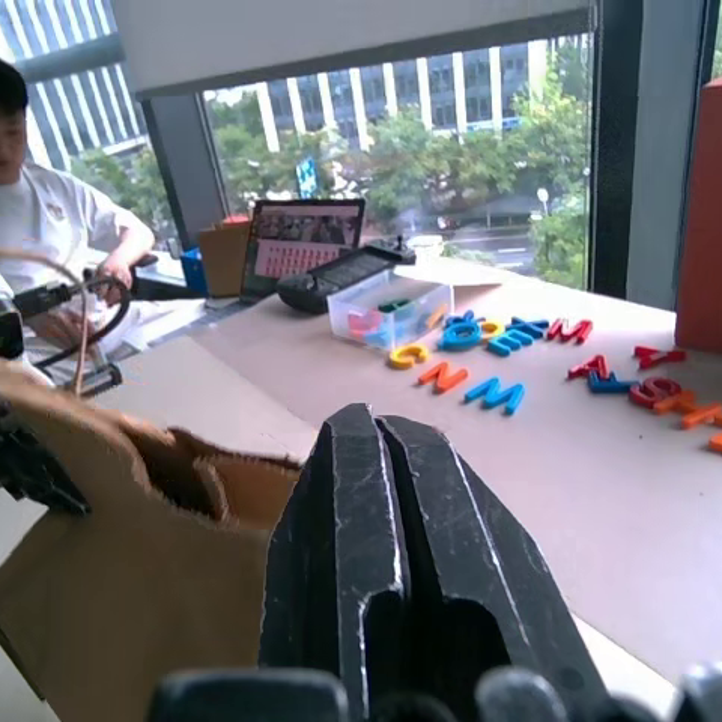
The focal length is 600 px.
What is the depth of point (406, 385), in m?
0.598
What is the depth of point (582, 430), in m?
0.480
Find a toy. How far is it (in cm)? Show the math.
Pixel: (411, 354)
Endpoints: (388, 363), (425, 350)
Size in pixels = sqrt((425 - 388)^2 + (363 - 350)^2) = 39 px
True size ≈ 4.4 cm
Depth = focal length * true size / size in pixels = 600 * 4.4 / 39 = 67.7 cm
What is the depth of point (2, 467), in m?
0.306
